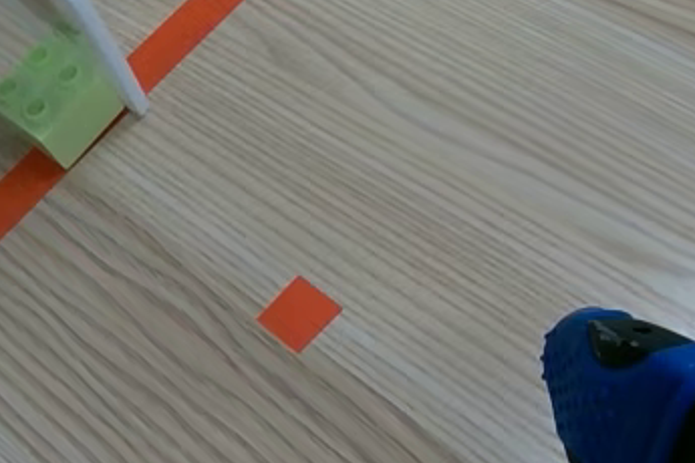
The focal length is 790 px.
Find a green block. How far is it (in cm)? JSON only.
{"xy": [57, 97], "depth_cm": 27.0}
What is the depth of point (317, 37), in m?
0.293
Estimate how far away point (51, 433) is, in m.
0.246
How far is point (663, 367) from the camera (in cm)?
8.9
